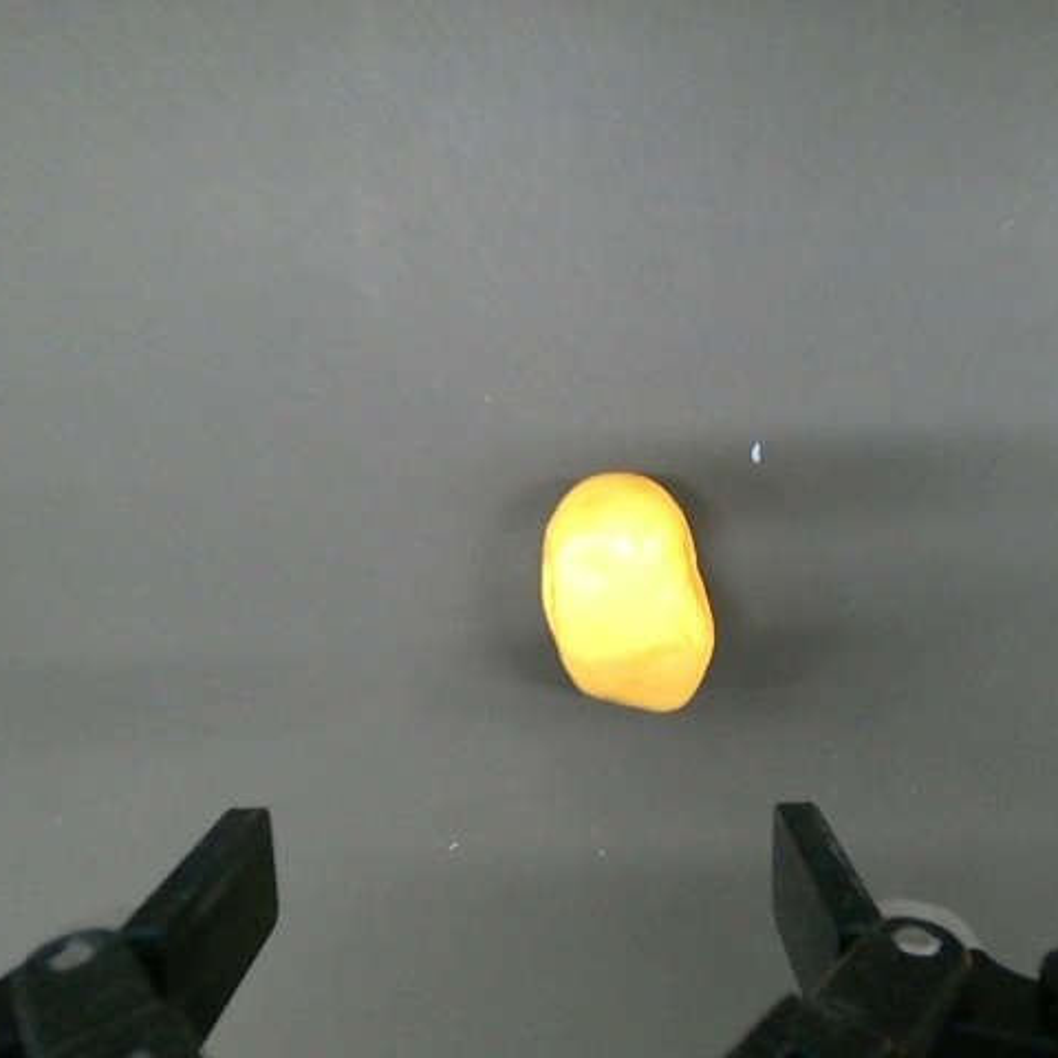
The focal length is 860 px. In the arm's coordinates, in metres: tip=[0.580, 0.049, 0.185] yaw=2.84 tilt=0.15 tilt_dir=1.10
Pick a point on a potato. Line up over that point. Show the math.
Potato: pixel (627, 591)
Spot straight below the gripper: (560, 623)
Offset right in the image ~ 0.022 m
Offset up in the image ~ 0.012 m
Image right, in the arm's axes = (cos(yaw), sin(yaw)) = (cos(2.84), sin(2.84)) = (-0.955, 0.297)
Image up, in the arm's axes = (-sin(yaw), cos(yaw)) = (-0.297, -0.955)
Move = offset right * image right + offset up * image up = 0.022 * (-0.955, 0.297) + 0.012 * (-0.297, -0.955) = (-0.025, -0.005) m
Goal = tip + move = (0.580, 0.049) + (-0.025, -0.005) = (0.555, 0.044) m
Distance to move = sqrt((-0.025)**2 + (-0.005)**2) = 0.025 m
Lined up to begin with (within 0.02 m)? 0.025 >= 0.02, so no
